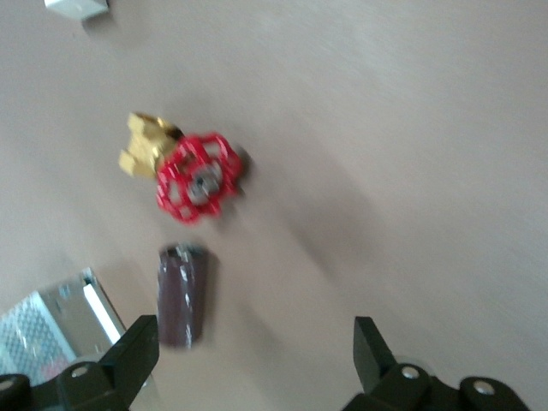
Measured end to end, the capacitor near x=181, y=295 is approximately 6.5 cm.
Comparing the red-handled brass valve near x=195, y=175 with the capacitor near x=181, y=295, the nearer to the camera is the red-handled brass valve.
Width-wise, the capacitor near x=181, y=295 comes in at 2.9 cm.
